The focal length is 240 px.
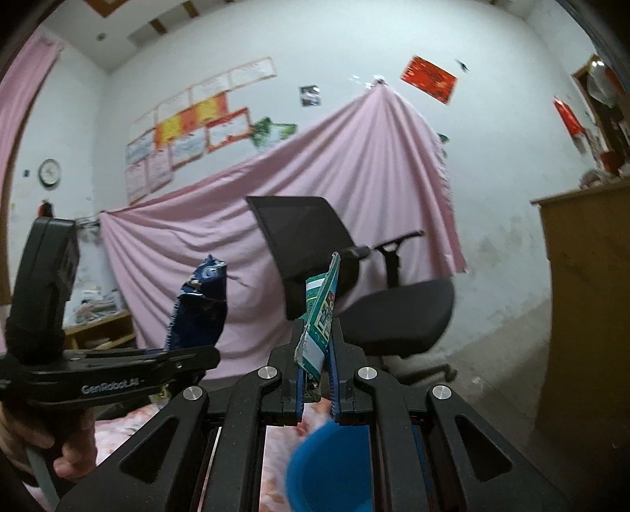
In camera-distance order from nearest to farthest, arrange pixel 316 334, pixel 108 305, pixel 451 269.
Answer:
pixel 316 334, pixel 451 269, pixel 108 305

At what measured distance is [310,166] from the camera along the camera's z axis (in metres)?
1.09

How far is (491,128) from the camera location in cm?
102.8

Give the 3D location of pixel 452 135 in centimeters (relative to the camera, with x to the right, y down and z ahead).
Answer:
(78.4, -71.5, 105.6)

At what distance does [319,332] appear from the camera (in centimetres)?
9.8

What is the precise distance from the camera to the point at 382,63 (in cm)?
106.6

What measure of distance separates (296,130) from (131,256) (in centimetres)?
115.1

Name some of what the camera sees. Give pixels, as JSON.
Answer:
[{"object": "green packet", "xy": [321, 315]}]

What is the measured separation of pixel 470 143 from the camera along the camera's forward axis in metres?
1.05

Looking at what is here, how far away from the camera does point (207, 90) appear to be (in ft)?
3.74

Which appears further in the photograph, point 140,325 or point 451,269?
point 140,325

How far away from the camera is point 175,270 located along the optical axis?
3.625 feet

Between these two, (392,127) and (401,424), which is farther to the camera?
(392,127)

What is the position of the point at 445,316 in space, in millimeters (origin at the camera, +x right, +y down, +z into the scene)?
(346, 141, 552)

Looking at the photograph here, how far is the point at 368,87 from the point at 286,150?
25.05 inches

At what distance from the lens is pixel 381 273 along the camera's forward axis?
1.07m

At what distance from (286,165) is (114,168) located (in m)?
1.32

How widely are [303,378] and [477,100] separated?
1804mm
